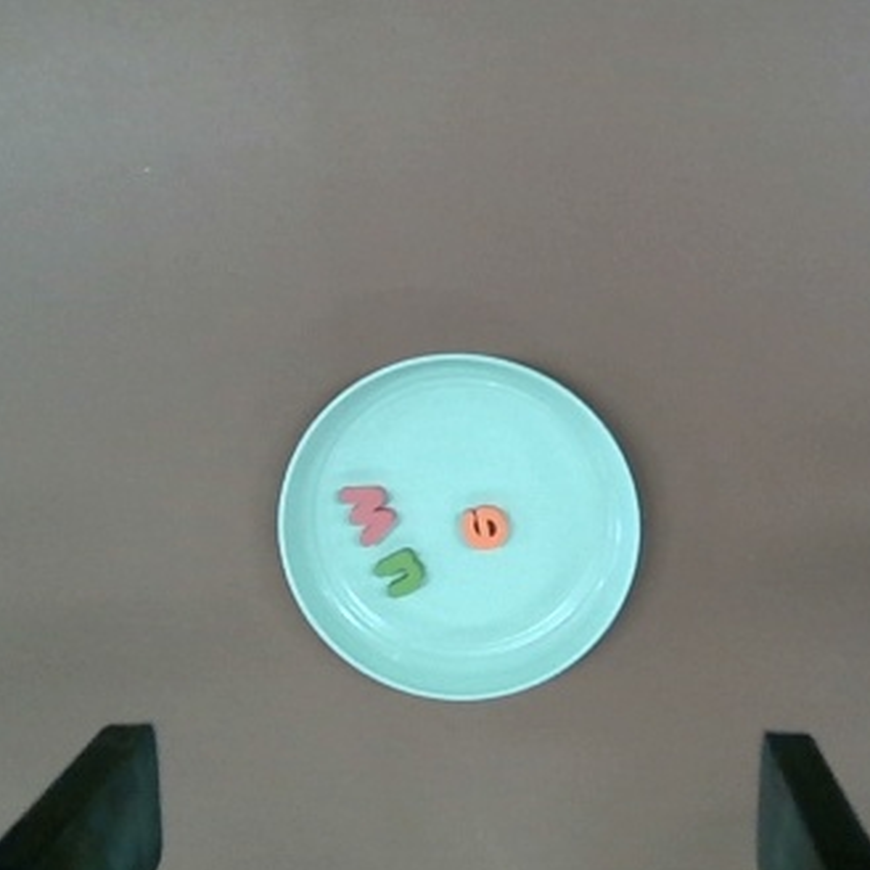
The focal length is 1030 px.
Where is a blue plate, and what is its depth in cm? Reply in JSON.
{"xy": [456, 617], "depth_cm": 58.7}
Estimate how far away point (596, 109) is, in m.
0.544
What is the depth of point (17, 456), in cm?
58.2
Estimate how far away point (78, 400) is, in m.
0.576
